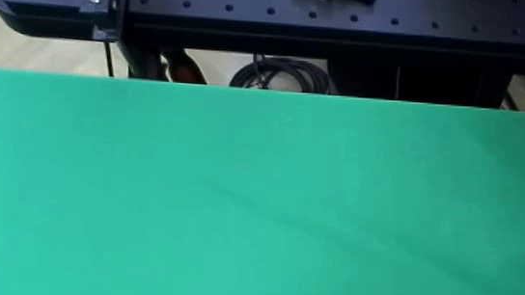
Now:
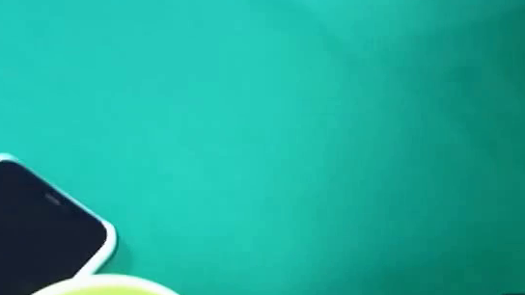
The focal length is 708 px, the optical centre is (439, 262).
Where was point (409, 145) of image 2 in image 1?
out of view
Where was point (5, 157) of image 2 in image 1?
out of view
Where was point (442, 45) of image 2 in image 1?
out of view
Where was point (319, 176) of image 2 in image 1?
out of view
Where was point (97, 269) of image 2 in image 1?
out of view
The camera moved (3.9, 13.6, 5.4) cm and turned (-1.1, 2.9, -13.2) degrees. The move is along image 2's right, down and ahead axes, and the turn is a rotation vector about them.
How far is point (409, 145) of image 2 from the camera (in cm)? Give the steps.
Match in image 1: out of view, so can't triangulate
Depth by eye: about 40.2 cm
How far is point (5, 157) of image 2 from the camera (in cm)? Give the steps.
Match in image 1: out of view, so can't triangulate
Depth by eye: about 34.9 cm
